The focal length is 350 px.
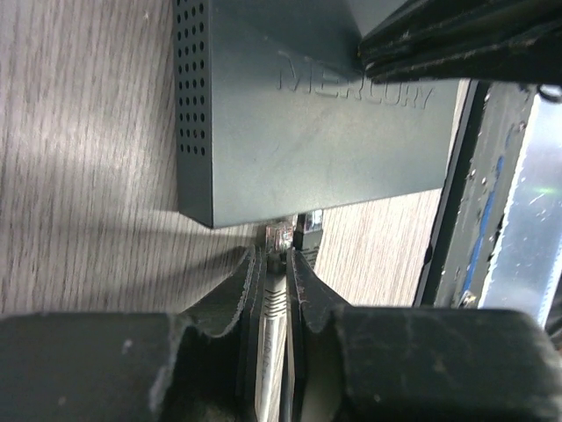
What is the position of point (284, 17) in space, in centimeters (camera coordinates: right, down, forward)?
(0.1, -6.2, 10.9)

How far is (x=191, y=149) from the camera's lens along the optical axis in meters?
0.110

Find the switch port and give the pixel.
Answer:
(283, 217)

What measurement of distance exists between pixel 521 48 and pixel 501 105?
10.39 inches

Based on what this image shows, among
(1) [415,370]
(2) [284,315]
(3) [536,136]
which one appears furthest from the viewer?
(3) [536,136]

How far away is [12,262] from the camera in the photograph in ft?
0.316

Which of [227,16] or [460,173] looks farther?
[460,173]

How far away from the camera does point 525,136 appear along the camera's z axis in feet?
1.171

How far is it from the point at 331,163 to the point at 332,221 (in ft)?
0.179

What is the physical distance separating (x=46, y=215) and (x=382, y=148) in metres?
0.132

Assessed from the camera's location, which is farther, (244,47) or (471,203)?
(471,203)

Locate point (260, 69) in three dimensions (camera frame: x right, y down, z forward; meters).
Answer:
(-0.007, -0.044, 0.107)

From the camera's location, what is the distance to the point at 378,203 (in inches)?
8.28

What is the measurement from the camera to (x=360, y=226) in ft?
0.668

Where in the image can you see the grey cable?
(270, 352)

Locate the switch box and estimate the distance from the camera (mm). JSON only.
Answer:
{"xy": [307, 132], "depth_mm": 125}

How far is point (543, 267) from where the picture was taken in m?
0.551

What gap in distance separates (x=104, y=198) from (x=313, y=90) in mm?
79

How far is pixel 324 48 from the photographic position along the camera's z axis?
12.2 cm

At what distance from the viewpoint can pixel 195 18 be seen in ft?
0.324
